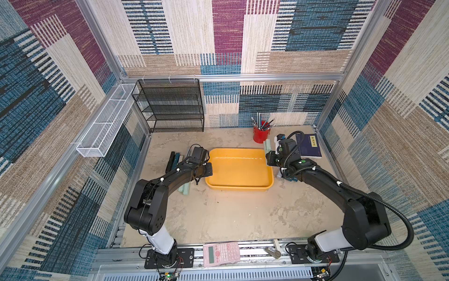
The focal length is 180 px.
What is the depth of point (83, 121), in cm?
70.9
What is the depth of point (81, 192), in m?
0.70
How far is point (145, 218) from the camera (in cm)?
46.7
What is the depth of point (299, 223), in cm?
83.9
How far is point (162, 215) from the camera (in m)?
0.49
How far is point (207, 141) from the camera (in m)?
1.16
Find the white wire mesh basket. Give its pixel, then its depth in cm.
(97, 139), 72.2 cm
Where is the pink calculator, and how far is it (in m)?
(217, 253), 0.751 m
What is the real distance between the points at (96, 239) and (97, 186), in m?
0.23
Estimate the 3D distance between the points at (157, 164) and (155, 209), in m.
0.63
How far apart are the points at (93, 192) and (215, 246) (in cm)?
57.2
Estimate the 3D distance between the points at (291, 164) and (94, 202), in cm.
83.5
